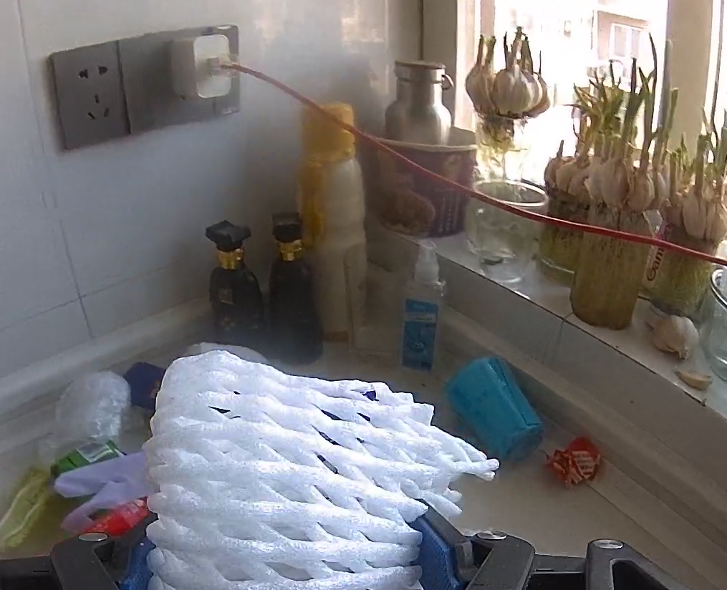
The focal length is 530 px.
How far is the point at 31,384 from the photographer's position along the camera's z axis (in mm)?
430

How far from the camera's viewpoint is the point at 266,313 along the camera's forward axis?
531mm

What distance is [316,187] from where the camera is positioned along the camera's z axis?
50.2cm

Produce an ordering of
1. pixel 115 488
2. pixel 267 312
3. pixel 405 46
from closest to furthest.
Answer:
pixel 115 488, pixel 267 312, pixel 405 46

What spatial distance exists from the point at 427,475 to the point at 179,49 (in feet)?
1.39

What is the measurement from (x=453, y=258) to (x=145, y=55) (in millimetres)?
352

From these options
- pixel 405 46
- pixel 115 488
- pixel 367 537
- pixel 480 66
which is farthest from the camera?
pixel 405 46

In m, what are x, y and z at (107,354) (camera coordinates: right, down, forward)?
(-0.252, 0.053, 0.480)

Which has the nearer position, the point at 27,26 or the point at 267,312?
the point at 27,26

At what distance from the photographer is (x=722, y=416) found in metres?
0.34

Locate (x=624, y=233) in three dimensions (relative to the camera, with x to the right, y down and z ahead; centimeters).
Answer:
(20.8, -5.6, 39.0)

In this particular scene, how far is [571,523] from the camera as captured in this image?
1.241 ft

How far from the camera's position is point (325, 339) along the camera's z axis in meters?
0.58

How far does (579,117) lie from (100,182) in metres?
0.44

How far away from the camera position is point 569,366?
1.496 ft

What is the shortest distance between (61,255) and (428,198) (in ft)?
1.22

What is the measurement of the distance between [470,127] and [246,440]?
544 mm

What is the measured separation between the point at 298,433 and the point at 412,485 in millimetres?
29

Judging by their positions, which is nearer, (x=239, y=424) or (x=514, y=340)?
(x=239, y=424)

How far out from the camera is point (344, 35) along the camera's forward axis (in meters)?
0.55

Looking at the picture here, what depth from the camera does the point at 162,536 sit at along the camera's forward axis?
8.7cm

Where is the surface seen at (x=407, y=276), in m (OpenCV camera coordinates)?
(0.046, -0.020, 0.558)

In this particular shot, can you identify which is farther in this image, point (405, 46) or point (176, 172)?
point (405, 46)
